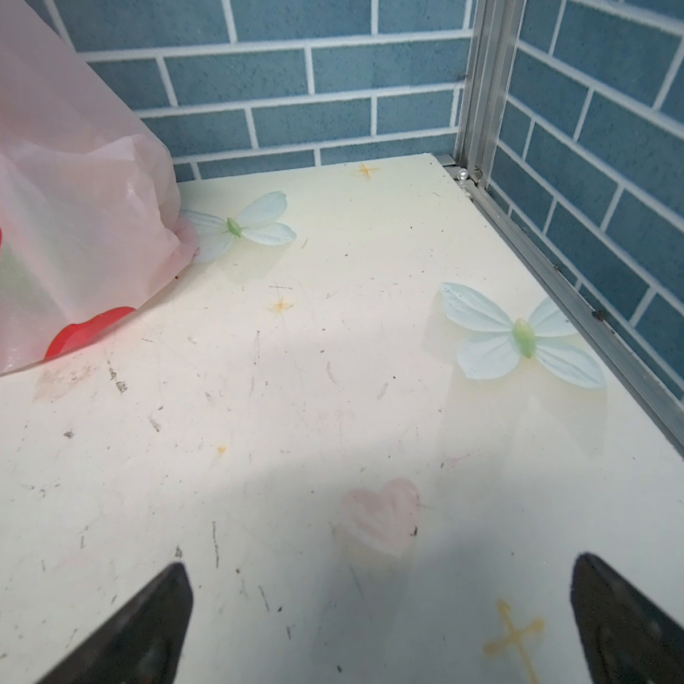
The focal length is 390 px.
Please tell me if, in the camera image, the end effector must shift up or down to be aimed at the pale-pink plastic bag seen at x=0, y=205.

Up

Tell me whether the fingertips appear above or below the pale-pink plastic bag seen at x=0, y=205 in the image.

Below

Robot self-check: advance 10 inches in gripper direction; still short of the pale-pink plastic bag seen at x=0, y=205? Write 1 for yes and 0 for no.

0

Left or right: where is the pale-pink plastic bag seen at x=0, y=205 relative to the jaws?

Left

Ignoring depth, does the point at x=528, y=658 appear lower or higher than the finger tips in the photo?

Lower

